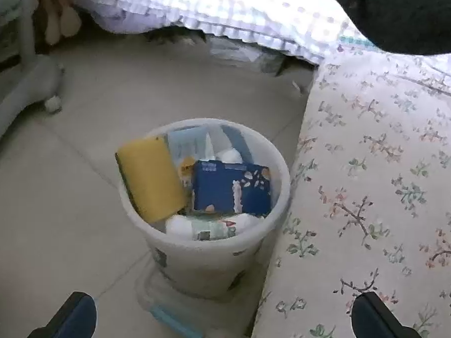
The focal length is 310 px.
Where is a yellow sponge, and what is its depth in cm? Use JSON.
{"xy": [150, 177], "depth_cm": 31.3}
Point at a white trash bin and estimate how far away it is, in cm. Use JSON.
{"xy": [206, 264], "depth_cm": 31.9}
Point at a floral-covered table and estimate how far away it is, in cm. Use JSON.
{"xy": [425, 219], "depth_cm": 27.6}
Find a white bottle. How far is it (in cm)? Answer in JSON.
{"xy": [208, 227], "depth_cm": 32.7}
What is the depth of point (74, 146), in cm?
80.3
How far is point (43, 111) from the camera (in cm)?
92.2
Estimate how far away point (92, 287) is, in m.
0.561
